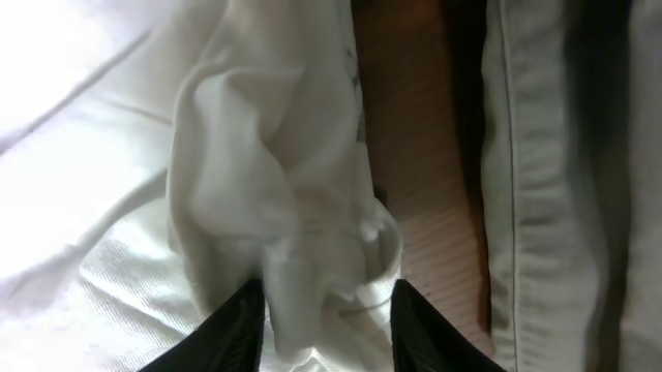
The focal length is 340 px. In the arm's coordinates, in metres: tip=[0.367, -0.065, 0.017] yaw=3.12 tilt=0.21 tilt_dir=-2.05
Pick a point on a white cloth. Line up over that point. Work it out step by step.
White cloth: at (84, 304)
Going straight down, the gripper lands at: (326, 304)
Error right in the image ≈ -0.084 m
Error up in the image ≈ -0.013 m
Image right, in the arm's axes = (cos(yaw), sin(yaw)) = (cos(3.12), sin(3.12)) = (-1.000, 0.022)
Image up, in the arm's axes = (-sin(yaw), cos(yaw)) = (-0.022, -1.000)
Move = error right * image right + error up * image up = -0.084 * (-1.000, 0.022) + (-0.013) * (-0.022, -1.000) = (0.084, 0.011) m
Goal = tip + move = (0.367, -0.065) + (0.084, 0.011) = (0.451, -0.054) m
Length of the move = sqrt(0.084^2 + 0.011^2) = 0.085 m
Lined up to begin with (within 0.02 m)? 0.085 >= 0.02, so no
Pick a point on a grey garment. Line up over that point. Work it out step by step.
Grey garment: at (566, 135)
Going straight down, the gripper lands at: (326, 304)
Error right in the image ≈ 0.058 m
Error up in the image ≈ 0.049 m
Image right, in the arm's axes = (cos(yaw), sin(yaw)) = (cos(3.12), sin(3.12)) = (-1.000, 0.022)
Image up, in the arm's axes = (-sin(yaw), cos(yaw)) = (-0.022, -1.000)
Move = error right * image right + error up * image up = 0.058 * (-1.000, 0.022) + 0.049 * (-0.022, -1.000) = (-0.059, -0.048) m
Goal = tip + move = (0.367, -0.065) + (-0.059, -0.048) = (0.308, -0.113) m
Length of the move = sqrt((-0.059)^2 + (-0.048)^2) = 0.076 m
Lined up to begin with (within 0.02 m)? 0.076 >= 0.02, so no
